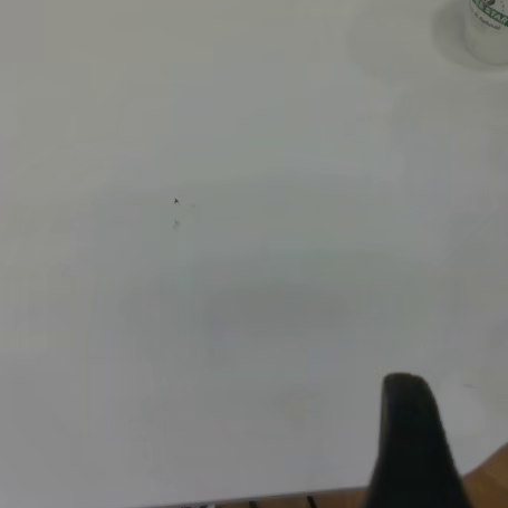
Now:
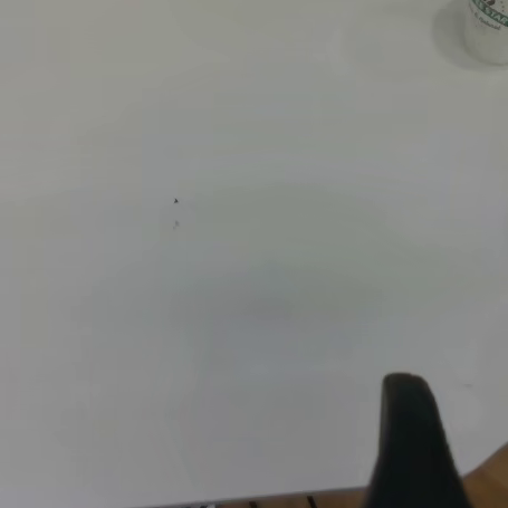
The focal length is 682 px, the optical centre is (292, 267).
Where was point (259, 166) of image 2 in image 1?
[258, 166]
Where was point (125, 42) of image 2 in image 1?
[125, 42]
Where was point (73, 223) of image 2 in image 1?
[72, 223]
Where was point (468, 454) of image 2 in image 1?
[467, 455]
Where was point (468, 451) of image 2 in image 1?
[468, 452]
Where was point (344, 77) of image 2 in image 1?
[343, 77]
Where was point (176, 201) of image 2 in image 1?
[176, 201]
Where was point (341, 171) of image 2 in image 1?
[340, 171]
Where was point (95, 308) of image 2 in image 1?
[94, 308]
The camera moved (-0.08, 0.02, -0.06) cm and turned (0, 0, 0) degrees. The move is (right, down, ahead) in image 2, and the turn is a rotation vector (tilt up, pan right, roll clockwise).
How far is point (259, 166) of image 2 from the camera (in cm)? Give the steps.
Same point in image 1: (258, 166)
Lens distortion: small
With the camera's turn undone = (258, 166) rotated by (0, 0, 0) degrees = (258, 166)
Shift in x = 258 - 259 = -1 px, too small to triangulate
Depth by eye ≈ 56.5 cm
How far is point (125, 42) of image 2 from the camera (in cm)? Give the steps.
Same point in image 1: (125, 42)
Lens distortion: small
With the camera's turn undone = (125, 42) rotated by (0, 0, 0) degrees = (125, 42)
Shift in x = 125 - 125 = 0 px, too small to triangulate
Depth by eye ≈ 62.6 cm
